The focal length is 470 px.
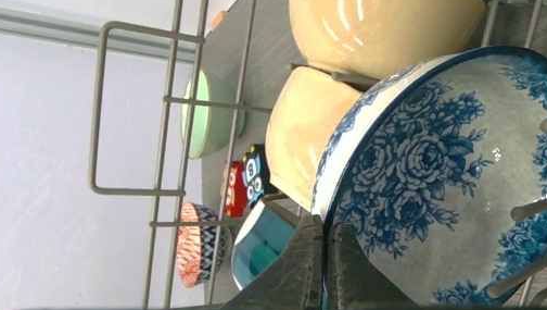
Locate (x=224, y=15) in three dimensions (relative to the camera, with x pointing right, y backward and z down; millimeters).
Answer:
(-73, -752, -215)

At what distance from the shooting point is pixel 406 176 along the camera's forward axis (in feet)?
0.538

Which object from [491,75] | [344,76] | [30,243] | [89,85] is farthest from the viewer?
[89,85]

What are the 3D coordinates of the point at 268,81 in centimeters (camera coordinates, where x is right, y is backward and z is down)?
(-0.4, -59.0, -9.1)

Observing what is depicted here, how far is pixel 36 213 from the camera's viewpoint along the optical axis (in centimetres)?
76.2

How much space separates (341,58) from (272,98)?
330 millimetres

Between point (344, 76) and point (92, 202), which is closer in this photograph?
point (344, 76)

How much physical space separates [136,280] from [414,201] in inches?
28.44

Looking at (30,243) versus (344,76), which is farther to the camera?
(30,243)

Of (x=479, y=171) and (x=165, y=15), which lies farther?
(x=165, y=15)

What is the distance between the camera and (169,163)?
0.868 meters

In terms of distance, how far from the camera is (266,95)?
59.2cm

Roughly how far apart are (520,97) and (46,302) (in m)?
0.765

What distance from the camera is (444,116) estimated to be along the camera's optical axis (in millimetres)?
161

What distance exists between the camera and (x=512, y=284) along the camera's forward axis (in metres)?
0.169

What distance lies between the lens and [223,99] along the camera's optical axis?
614mm

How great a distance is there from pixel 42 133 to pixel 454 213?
751 millimetres

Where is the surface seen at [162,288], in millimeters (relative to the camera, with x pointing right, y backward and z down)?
(-186, -823, 229)

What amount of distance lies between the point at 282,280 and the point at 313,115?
0.163 meters

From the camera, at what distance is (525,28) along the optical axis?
0.264 meters

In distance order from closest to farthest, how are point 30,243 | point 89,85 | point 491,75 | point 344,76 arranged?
point 491,75, point 344,76, point 30,243, point 89,85

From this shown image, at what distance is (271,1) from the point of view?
594 millimetres

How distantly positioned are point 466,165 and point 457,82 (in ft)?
0.112
